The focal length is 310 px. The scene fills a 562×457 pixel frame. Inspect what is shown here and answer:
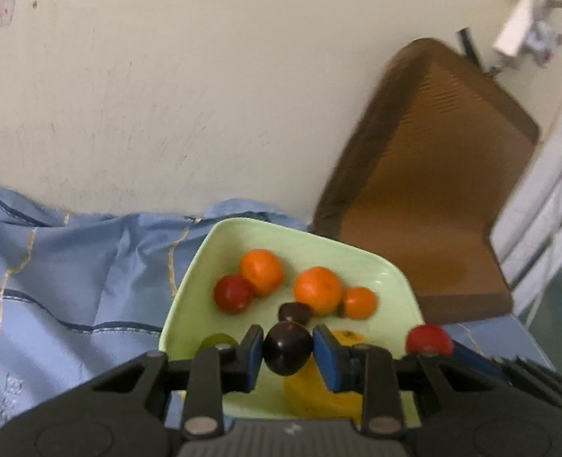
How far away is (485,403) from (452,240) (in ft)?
1.381

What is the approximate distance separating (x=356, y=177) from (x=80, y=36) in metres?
0.289

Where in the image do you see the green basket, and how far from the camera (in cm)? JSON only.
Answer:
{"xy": [185, 303], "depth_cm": 17.8}

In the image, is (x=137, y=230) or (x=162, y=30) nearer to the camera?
(x=162, y=30)

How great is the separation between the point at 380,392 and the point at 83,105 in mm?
273

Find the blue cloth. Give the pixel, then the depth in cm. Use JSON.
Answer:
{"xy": [56, 274], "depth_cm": 20.6}

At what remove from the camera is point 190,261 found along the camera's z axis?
0.271 metres

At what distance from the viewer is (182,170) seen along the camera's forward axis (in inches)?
10.75

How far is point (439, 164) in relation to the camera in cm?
32.3

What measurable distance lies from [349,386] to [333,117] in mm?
245

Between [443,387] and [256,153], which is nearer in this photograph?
[443,387]

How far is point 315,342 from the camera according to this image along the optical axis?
0.142 metres

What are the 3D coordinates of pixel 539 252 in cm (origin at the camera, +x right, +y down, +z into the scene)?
(47.1, 2.9, 42.2)

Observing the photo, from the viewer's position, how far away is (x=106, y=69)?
0.193 m

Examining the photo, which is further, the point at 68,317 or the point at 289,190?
the point at 289,190

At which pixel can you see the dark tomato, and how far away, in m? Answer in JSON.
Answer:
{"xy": [287, 348], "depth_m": 0.138}

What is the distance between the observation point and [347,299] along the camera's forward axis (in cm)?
25.6

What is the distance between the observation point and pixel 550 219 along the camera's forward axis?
0.412 metres

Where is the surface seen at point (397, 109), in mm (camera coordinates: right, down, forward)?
(107, -115, 264)

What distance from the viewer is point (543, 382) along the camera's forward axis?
121mm
